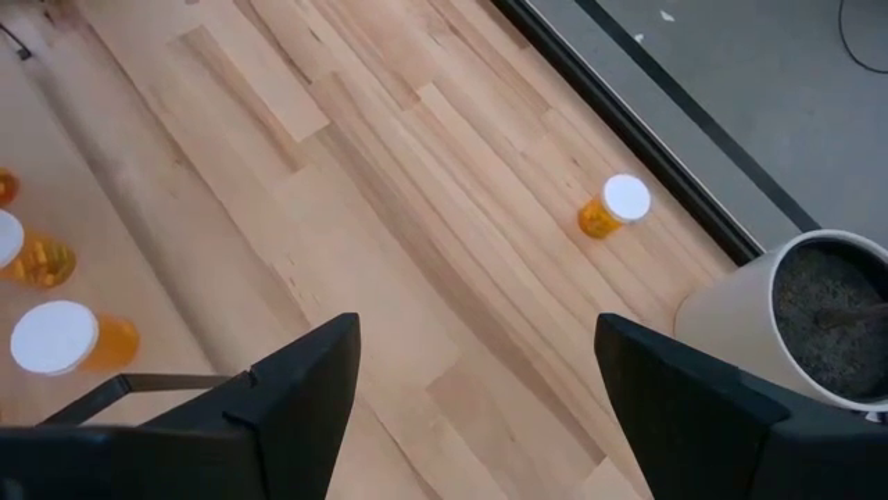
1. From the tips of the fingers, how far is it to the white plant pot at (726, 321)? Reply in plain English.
Straight-line range from the fingertips to the white plant pot at (726, 321): 342mm.
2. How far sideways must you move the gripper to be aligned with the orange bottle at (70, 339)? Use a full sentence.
The side-to-side move that centers the gripper on the orange bottle at (70, 339) is 246mm left.
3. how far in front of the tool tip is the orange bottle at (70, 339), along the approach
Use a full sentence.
The along-axis distance from the fingertips to the orange bottle at (70, 339) works out to 148mm.
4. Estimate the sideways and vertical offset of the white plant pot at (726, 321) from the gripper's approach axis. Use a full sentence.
Aligning the claw with the white plant pot at (726, 321) in gripper coordinates takes 222mm right and 125mm down.
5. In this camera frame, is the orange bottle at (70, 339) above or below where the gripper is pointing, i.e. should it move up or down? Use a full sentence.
In image space, the end effector points at the orange bottle at (70, 339) after moving down.
